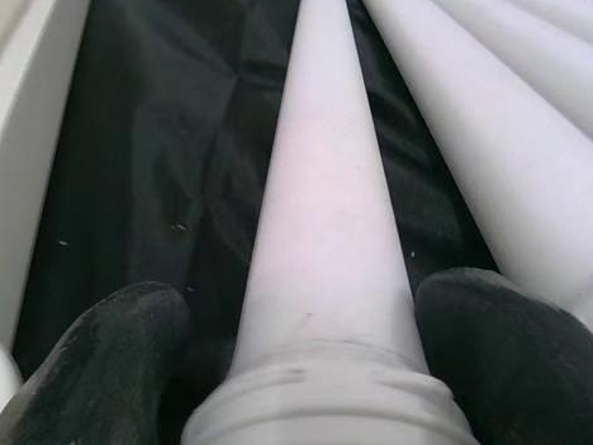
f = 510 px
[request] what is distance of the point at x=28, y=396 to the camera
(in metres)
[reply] 0.058 m
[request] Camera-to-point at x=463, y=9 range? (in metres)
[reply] 0.260 m
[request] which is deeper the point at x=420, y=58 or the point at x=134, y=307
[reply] the point at x=420, y=58
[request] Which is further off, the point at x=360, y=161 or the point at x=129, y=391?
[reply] the point at x=360, y=161
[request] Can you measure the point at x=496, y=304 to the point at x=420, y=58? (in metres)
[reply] 0.159 m
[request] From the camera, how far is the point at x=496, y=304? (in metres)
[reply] 0.077 m
